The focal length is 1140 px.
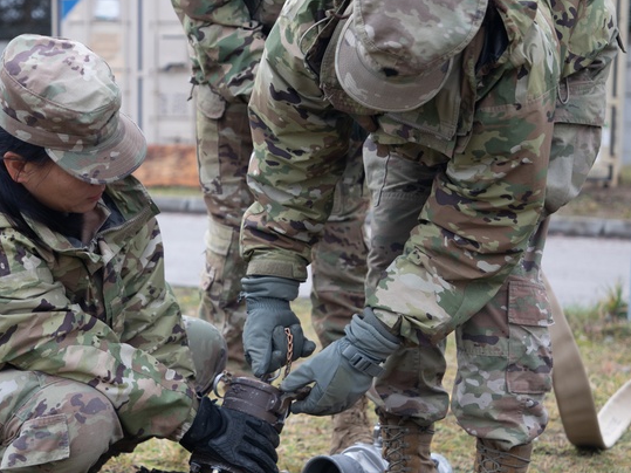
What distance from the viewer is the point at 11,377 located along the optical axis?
2676 mm

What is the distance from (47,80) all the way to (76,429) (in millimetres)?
820

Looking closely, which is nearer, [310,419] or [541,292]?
[541,292]

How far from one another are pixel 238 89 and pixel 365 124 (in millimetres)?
892

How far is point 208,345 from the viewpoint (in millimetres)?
3282

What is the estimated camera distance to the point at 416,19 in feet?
7.43

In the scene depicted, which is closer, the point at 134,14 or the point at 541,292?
the point at 541,292

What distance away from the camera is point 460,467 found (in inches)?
150

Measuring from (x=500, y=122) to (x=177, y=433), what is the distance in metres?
1.08

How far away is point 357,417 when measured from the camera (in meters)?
3.71

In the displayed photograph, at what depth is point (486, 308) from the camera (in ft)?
9.49

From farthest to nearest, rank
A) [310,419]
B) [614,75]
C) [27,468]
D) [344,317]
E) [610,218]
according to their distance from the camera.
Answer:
[614,75] > [610,218] > [310,419] > [344,317] > [27,468]

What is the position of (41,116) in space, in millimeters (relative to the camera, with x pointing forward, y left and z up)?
(2624, 638, 281)

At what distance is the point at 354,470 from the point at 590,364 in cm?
225

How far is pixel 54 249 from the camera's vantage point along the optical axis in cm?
272

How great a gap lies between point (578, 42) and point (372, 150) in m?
0.62

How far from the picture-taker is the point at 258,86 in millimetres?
2909

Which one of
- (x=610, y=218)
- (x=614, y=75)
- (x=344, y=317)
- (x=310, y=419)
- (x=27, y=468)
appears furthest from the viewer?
(x=614, y=75)

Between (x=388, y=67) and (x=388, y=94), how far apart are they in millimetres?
93

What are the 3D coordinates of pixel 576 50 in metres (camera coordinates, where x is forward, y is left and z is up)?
(2.89, -0.64, 0.46)

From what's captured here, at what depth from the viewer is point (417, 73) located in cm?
234

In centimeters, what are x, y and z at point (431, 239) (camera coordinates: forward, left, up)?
(271, -27, -1)

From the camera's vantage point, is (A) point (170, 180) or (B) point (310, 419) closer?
(B) point (310, 419)
